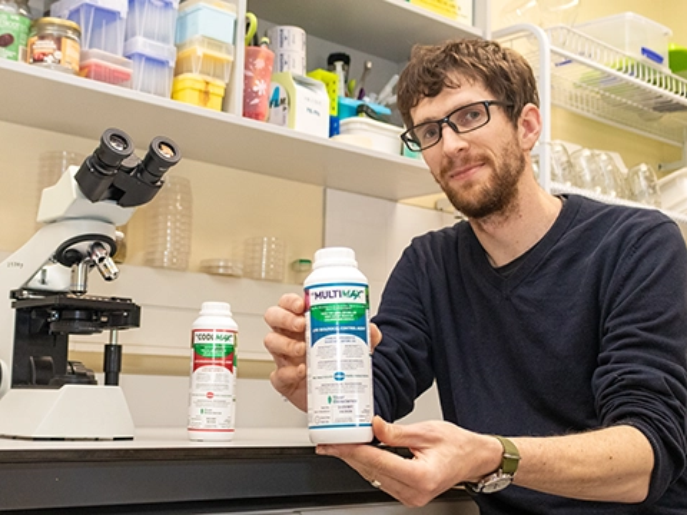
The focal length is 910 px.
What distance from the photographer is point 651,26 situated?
2.50 meters

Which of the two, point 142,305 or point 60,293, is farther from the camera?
point 142,305

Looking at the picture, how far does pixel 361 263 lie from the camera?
7.44 feet

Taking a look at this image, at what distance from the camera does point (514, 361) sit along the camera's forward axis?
143cm

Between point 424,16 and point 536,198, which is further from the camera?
point 424,16

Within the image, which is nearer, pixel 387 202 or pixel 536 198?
pixel 536 198

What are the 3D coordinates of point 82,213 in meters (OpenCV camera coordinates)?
(-0.37, -0.06, 1.28)

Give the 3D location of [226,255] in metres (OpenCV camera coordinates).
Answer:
(-0.26, 0.00, 2.06)

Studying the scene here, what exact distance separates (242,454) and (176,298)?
0.84 metres

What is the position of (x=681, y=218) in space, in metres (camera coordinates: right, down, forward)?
(0.93, -0.11, 2.49)

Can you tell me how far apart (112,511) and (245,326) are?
3.22ft

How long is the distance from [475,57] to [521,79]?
9 centimetres

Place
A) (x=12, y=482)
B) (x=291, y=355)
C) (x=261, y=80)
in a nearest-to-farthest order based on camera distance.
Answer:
(x=12, y=482) → (x=291, y=355) → (x=261, y=80)

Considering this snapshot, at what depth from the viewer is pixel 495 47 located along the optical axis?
60.4 inches

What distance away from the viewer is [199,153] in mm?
1963

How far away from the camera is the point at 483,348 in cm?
147

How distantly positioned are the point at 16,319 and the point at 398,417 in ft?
2.03

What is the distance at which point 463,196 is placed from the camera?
147 cm

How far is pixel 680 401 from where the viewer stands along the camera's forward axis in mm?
1217

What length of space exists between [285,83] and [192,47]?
249 mm

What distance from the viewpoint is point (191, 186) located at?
6.53 feet

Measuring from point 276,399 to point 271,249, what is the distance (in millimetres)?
343

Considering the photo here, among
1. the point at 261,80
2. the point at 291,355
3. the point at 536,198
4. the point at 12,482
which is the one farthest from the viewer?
the point at 261,80
